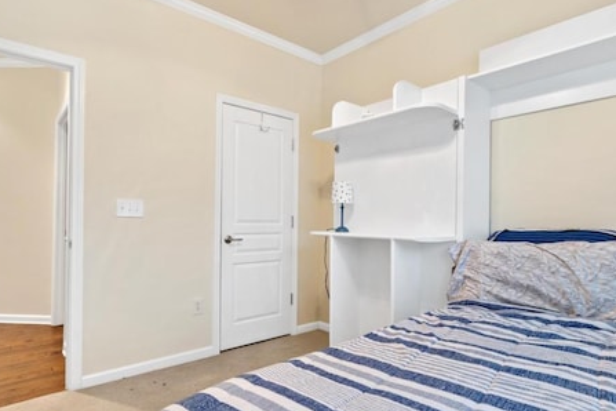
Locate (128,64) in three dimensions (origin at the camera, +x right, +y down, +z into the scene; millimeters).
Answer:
(-1228, -975, 2836)

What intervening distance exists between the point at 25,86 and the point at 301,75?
303 centimetres

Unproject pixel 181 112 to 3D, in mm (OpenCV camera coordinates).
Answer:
(-950, -703, 3066)

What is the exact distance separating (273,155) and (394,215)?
1395mm

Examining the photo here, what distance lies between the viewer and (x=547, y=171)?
84.3 inches

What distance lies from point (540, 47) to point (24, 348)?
447 cm

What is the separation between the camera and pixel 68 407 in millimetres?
2310

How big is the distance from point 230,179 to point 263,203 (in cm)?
37

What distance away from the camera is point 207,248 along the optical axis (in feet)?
10.4

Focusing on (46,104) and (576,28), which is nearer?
(576,28)

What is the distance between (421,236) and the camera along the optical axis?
237 centimetres

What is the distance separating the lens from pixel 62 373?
288cm

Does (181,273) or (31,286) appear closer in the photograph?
(181,273)

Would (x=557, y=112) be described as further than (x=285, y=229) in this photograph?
No

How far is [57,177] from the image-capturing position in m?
4.14

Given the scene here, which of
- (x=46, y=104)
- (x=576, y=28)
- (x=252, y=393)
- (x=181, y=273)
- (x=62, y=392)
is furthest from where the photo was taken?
(x=46, y=104)

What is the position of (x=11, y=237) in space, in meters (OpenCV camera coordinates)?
(-3.12, 0.35, 4.37)

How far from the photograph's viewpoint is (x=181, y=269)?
9.96 ft

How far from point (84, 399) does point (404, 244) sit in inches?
86.1

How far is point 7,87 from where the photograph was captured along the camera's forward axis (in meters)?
4.47

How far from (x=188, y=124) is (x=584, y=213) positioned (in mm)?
2736

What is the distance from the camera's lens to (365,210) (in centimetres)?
292

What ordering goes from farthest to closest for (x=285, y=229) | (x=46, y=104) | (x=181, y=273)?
(x=46, y=104) → (x=285, y=229) → (x=181, y=273)
